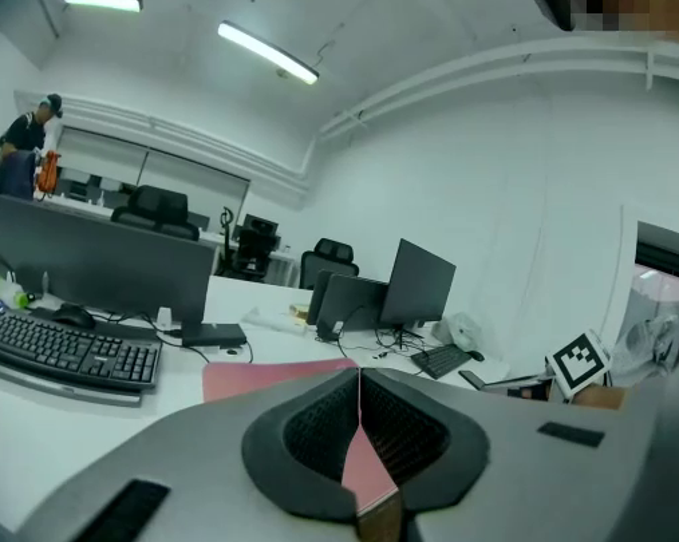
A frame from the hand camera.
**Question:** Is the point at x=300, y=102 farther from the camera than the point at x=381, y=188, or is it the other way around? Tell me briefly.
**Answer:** It's the point at x=300, y=102.

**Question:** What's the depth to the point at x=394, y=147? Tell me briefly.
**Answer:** About 2.10 meters.

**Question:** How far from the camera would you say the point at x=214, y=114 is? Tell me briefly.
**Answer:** Its depth is about 2.25 meters.

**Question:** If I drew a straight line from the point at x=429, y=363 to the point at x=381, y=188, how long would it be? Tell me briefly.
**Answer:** approx 1.96 meters

